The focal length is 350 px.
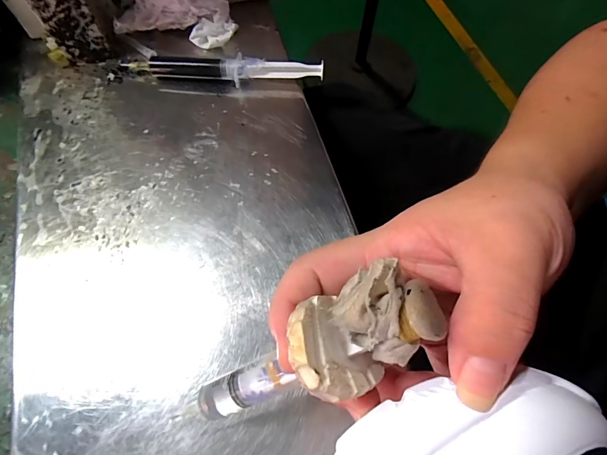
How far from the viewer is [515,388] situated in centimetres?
11.7

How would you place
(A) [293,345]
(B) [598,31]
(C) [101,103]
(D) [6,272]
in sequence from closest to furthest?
(A) [293,345], (B) [598,31], (D) [6,272], (C) [101,103]

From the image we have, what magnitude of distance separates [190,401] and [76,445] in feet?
0.22

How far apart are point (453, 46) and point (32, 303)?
163.1cm

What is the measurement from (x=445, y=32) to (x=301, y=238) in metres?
1.56

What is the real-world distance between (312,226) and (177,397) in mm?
139

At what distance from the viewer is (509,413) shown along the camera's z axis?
113 millimetres

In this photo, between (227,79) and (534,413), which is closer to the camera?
(534,413)

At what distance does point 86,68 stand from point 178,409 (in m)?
0.30

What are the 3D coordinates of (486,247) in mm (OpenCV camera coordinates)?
(62, 7, 120)

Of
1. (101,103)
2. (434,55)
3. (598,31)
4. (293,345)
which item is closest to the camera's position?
(293,345)

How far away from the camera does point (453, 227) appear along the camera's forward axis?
0.430ft

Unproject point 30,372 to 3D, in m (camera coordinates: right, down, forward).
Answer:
(-0.169, 0.090, 0.217)

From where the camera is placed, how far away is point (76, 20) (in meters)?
0.29

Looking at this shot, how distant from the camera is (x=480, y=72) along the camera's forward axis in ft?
4.44

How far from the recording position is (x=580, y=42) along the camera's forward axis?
0.782 ft

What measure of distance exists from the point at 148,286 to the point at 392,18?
1.51 meters

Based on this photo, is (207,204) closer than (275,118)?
Yes

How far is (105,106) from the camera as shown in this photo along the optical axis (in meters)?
0.30

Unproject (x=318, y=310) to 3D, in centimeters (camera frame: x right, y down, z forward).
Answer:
(0.5, 2.9, 12.4)

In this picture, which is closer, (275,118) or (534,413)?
(534,413)

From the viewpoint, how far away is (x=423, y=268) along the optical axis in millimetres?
138

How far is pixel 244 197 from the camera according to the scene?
0.870ft
